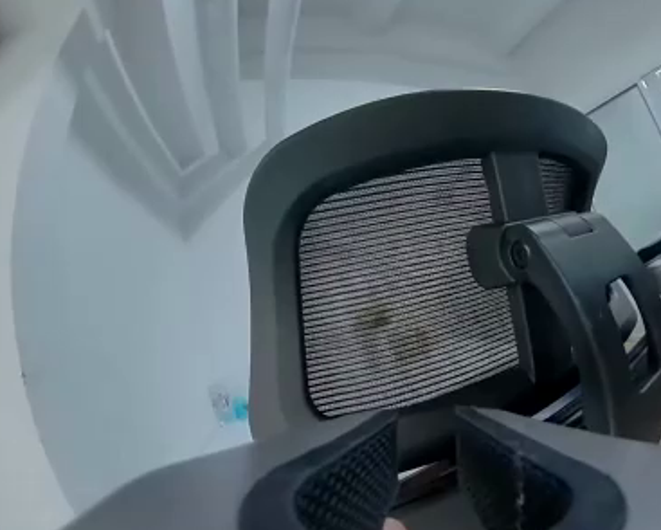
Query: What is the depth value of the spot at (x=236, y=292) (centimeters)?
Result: around 128.5 centimeters
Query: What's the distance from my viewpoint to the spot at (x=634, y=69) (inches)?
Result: around 38.6 inches
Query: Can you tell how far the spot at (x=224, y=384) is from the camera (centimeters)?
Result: around 117.2 centimeters
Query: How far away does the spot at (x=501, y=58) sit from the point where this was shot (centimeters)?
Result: around 206.7 centimeters
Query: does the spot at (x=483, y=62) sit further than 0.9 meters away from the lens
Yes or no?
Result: yes
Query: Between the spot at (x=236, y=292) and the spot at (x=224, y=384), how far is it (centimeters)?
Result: around 40.5 centimeters
